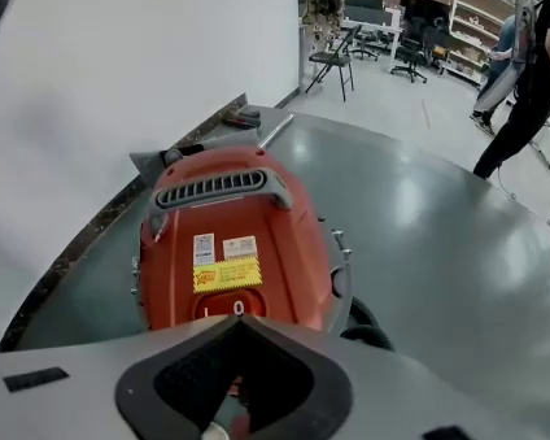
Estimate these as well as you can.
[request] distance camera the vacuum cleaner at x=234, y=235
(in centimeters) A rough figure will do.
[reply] 18 centimeters
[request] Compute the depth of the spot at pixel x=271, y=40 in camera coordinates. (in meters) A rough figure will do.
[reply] 1.22 meters
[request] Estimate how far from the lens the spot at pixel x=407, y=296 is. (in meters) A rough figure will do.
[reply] 0.54 meters
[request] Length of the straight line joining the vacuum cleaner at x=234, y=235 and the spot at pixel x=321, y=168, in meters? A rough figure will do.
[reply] 0.76 meters
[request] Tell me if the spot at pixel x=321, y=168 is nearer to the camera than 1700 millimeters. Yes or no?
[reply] yes
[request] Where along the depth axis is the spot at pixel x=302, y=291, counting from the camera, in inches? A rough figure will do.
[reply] 6 inches
